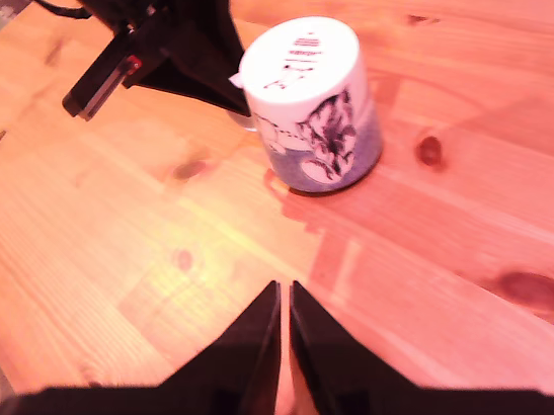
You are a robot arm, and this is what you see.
Say the depth of the surface at <447, 0>. I need it in centimetres. Digits only.
Answer: 37.9
Which of the surface at <52, 115> and the surface at <225, 123> is at the front, depth-wise?
Answer: surface at <225, 123>
What distance is the surface at <537, 218> from the camera at? I need it in centimetres. Digits only.
Answer: 25.9
Which one's nearer, the surface at <193, 192> or the surface at <537, 105>?
Answer: surface at <537, 105>
Estimate the camera's range to the surface at <278, 220>. I need it in centimetres. Digits only.
Answer: 32.3
